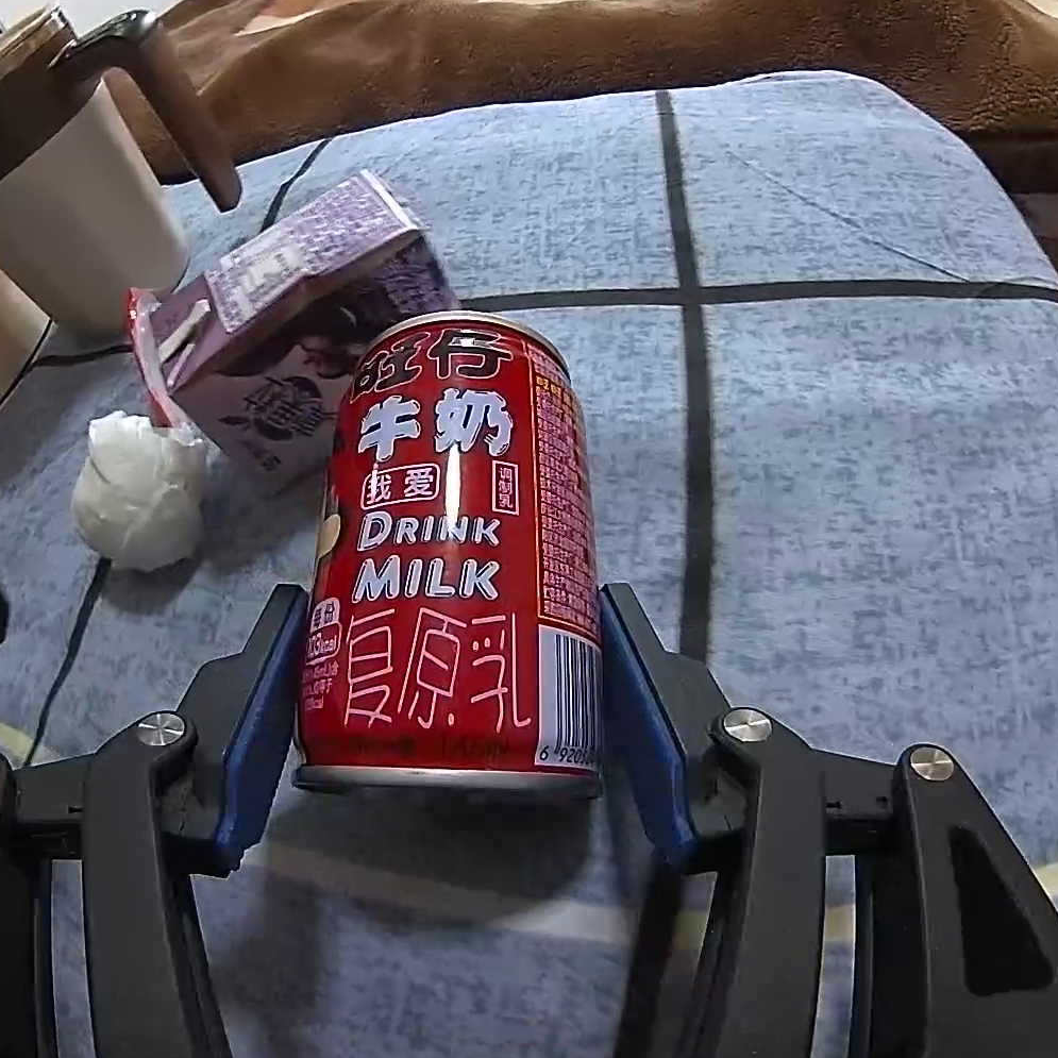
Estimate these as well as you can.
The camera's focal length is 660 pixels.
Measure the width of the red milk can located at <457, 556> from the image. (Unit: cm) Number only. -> 4.6
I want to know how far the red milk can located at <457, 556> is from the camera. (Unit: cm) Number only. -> 9.4
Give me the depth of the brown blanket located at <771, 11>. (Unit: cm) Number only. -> 29.7
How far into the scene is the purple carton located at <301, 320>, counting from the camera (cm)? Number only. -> 14.1
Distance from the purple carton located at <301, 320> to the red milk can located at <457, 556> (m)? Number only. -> 0.073
